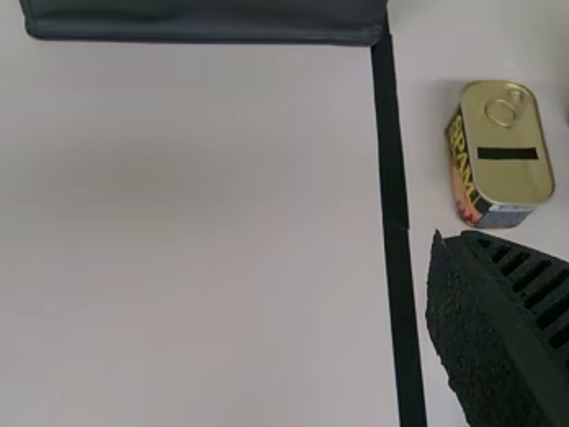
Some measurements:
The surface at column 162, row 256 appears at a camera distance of 456 mm.
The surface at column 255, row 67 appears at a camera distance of 528 mm.
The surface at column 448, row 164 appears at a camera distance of 502 mm.
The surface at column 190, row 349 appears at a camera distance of 430 mm.
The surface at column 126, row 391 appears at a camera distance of 416 mm.
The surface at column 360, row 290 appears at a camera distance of 455 mm.
